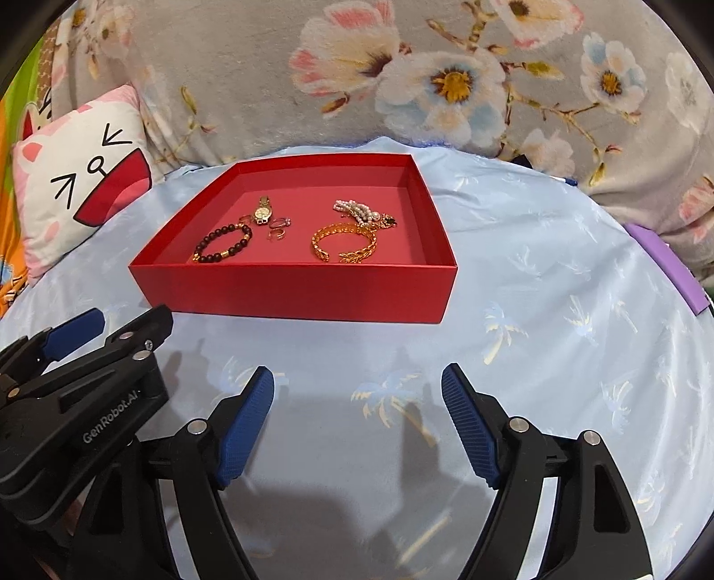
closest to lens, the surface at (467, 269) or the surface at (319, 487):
surface at (319, 487)
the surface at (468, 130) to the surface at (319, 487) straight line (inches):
20.4
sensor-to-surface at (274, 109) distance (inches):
15.3
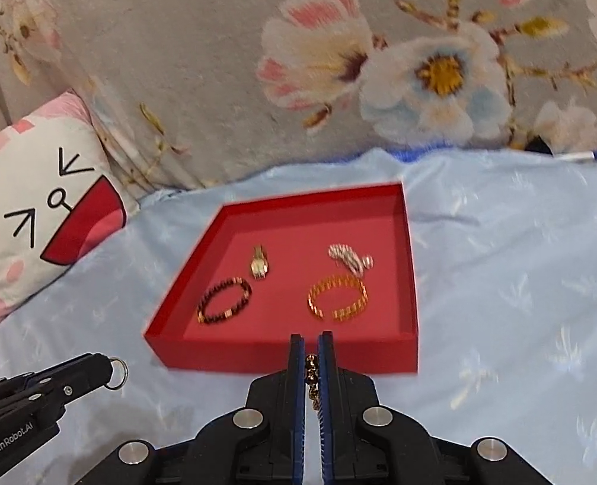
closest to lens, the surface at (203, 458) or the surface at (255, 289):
surface at (203, 458)
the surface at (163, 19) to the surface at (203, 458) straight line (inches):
22.7
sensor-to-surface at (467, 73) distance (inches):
17.1
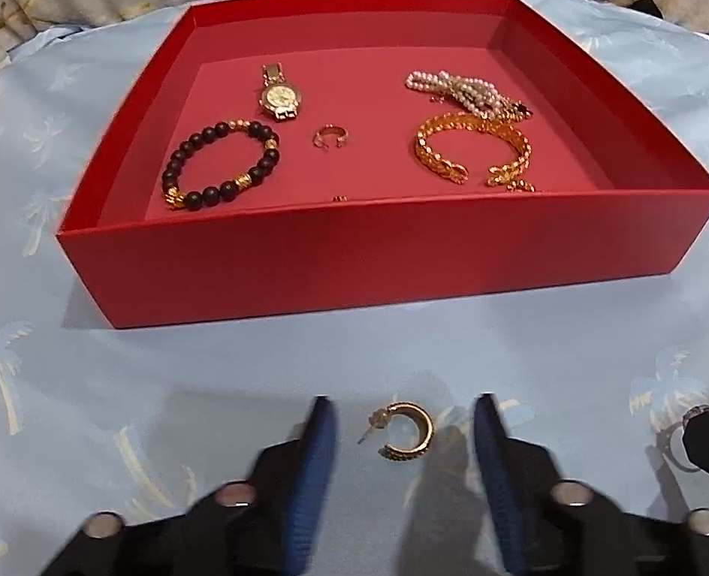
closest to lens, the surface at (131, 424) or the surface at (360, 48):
surface at (131, 424)
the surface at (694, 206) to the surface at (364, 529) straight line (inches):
6.4
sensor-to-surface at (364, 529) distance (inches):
4.5
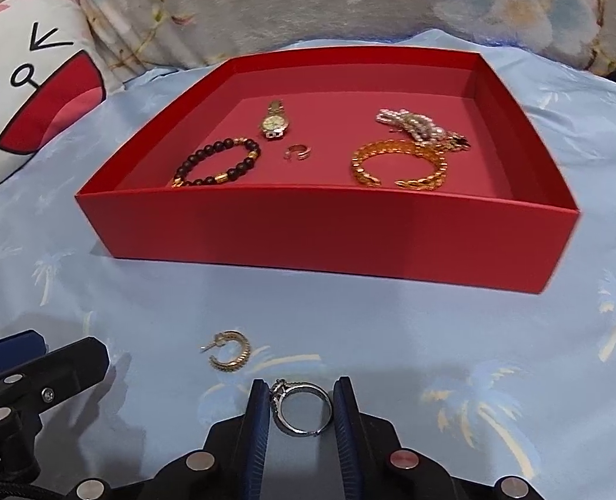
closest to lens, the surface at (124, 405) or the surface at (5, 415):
surface at (5, 415)
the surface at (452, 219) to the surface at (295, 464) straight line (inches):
4.2
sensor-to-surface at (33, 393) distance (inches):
3.4
